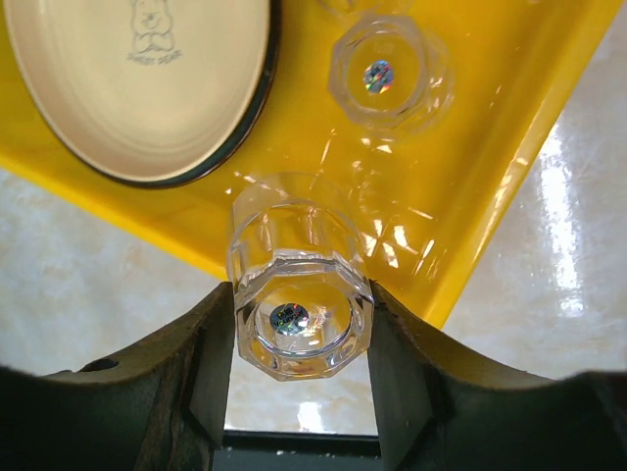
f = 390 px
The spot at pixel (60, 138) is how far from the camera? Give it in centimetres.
27.4cm

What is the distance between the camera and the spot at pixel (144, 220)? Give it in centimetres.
24.7cm

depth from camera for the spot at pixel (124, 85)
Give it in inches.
10.6in

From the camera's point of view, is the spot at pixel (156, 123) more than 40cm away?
no

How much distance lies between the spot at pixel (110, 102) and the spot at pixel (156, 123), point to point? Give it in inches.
1.7in

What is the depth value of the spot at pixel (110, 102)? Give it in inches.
10.9in

